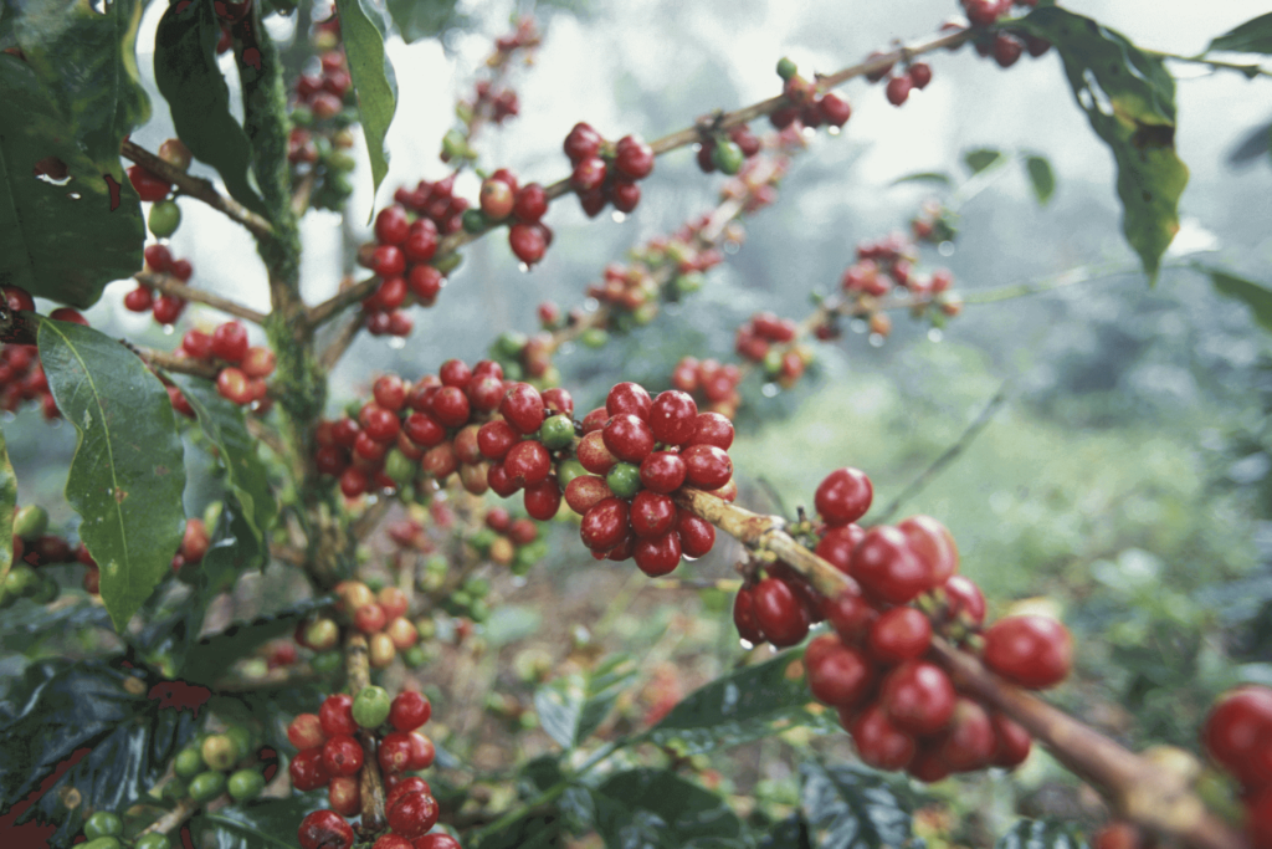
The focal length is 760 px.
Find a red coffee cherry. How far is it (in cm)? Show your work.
Pixel: (1029, 650)
Edges: (985, 640), (1072, 659)
Size in pixels = √((1072 − 985)² + (659 − 640)²) = 89 px
Physical size ≈ 1.6 cm
Depth = focal length × physical size / size in pixels = 760 × 1.6 / 89 = 13.7 cm
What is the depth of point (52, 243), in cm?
21.3
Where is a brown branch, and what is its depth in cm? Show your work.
Pixel: (365, 736)
Edges: (355, 632), (375, 830)
Size in pixels = √((375 − 355)² + (830 − 632)²) = 199 px
Physical size ≈ 6.3 cm
Depth = focal length × physical size / size in pixels = 760 × 6.3 / 199 = 24.1 cm
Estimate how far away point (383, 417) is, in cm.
26.8
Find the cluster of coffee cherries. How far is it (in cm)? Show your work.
Pixel: (416, 430)
Edges: (319, 469), (562, 389)
Size in pixels = √((562 − 319)² + (469 − 389)²) = 256 px
Physical size ≈ 8.9 cm
Depth = focal length × physical size / size in pixels = 760 × 8.9 / 256 = 26.4 cm
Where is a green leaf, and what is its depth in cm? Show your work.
Pixel: (118, 461)
Edges: (88, 328), (147, 596)
Size in pixels = √((147 − 88)² + (596 − 328)²) = 274 px
Physical size ≈ 7.6 cm
Depth = focal length × physical size / size in pixels = 760 × 7.6 / 274 = 21.1 cm
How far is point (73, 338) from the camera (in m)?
0.21
